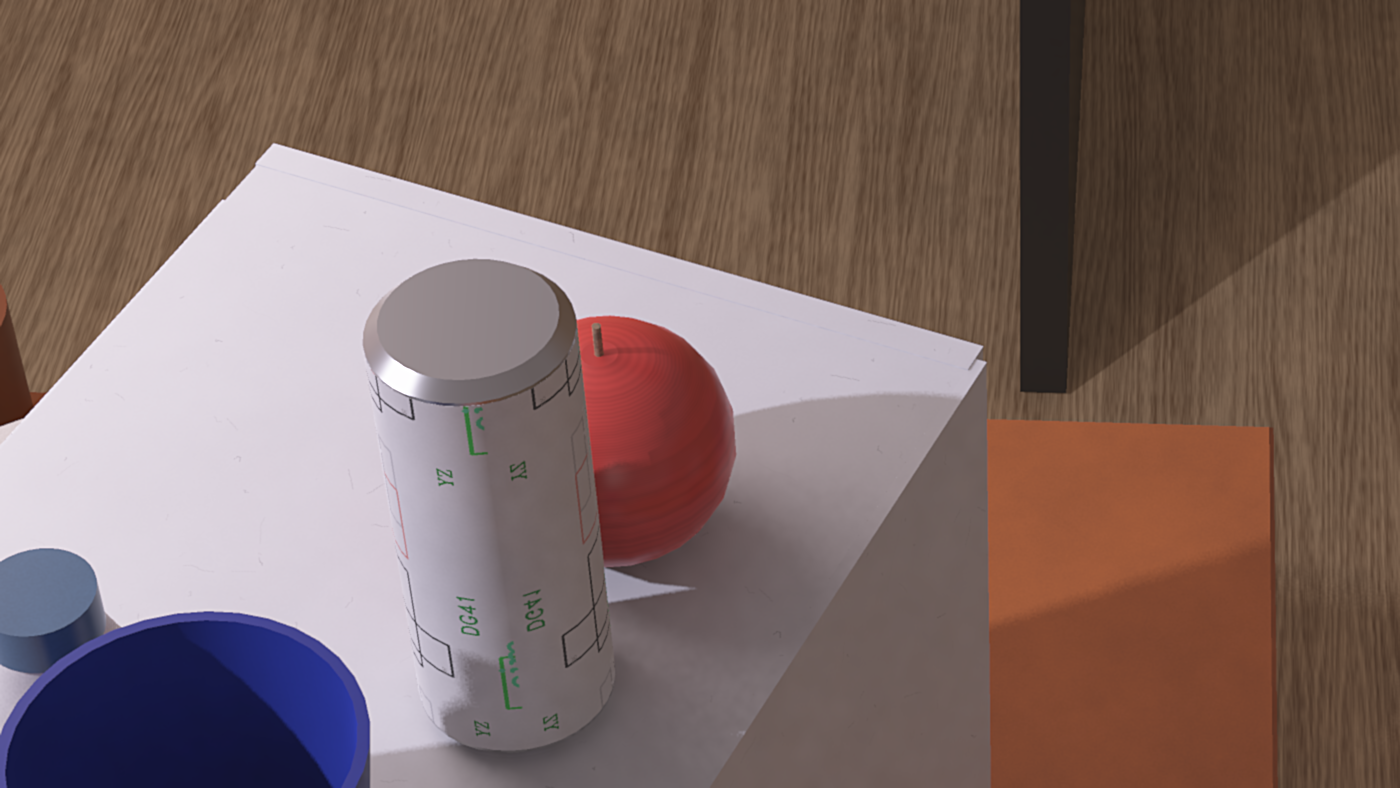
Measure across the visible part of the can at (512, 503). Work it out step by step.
True span ≈ 5.2 cm
Edge pixels: (390, 517), (595, 494)
Span in pixels = √((595 − 390)² + (517 − 494)²) = 206 px
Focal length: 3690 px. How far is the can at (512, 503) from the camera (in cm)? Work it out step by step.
Distance from the camera = focal length × true span / span in pixels = 3690 × 5.2 / 206 = 93.1 cm
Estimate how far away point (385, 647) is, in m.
1.012
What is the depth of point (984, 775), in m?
1.199
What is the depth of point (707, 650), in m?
1.003
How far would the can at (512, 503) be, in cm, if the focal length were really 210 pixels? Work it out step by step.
Distance from the camera = focal length × true span / span in pixels = 210 × 5.2 / 206 = 5.3 cm
